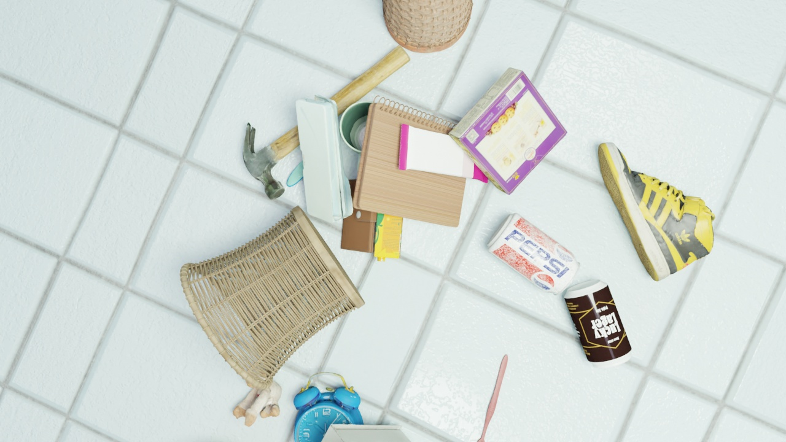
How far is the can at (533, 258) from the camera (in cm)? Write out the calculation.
Edges: (498, 229), (571, 281)
Real size across the view ~ 14.5 cm
Size in the image = sqrt((571 - 498)**2 + (281 - 229)**2) = 90 px
Focal length ~ 560 px
Depth = focal length * real size / size in the image = 560 * 14.5 / 90 = 90.2 cm
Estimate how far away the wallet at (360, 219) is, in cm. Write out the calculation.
Edges: (355, 179), (348, 250)
Real size across the view ~ 11.7 cm
Size in the image = sqrt((355 - 348)**2 + (250 - 179)**2) = 71 px
Depth = focal length * real size / size in the image = 560 * 11.7 / 71 = 92.3 cm
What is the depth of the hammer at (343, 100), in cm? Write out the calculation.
Edges: (402, 48), (265, 194)
Real size across the view ~ 33.7 cm
Size in the image = sqrt((402 - 265)**2 + (194 - 48)**2) = 200 px
Depth = focal length * real size / size in the image = 560 * 33.7 / 200 = 94.4 cm
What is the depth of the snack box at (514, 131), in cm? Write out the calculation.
Edges: (542, 97), (477, 165)
Real size across the view ~ 15.1 cm
Size in the image = sqrt((542 - 477)**2 + (165 - 97)**2) = 94 px
Depth = focal length * real size / size in the image = 560 * 15.1 / 94 = 90.0 cm
